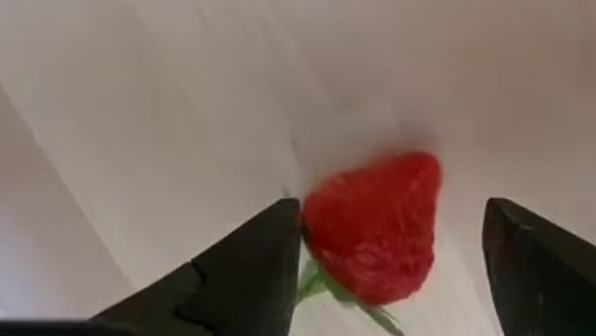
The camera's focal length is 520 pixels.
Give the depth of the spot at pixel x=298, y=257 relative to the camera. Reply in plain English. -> The spot at pixel x=298, y=257 sits about 9.8 cm away.
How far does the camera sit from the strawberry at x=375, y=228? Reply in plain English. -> About 11.6 cm.
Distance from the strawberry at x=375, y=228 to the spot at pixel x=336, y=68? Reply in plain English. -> ~3.7 cm
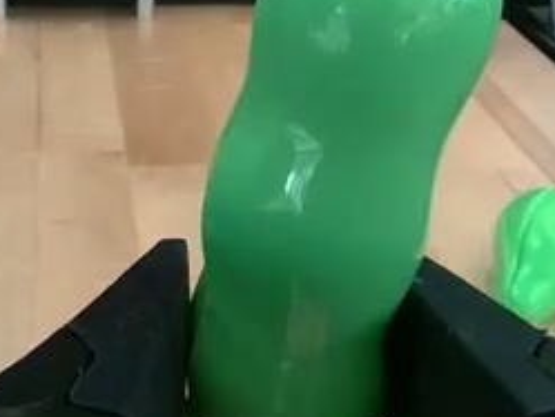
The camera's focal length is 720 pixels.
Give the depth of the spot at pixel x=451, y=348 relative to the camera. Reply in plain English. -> The spot at pixel x=451, y=348 sits about 7.5 cm away.
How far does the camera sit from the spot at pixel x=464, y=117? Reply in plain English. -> About 46.4 cm.
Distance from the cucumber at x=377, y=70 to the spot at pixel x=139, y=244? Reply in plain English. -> ~26.8 cm
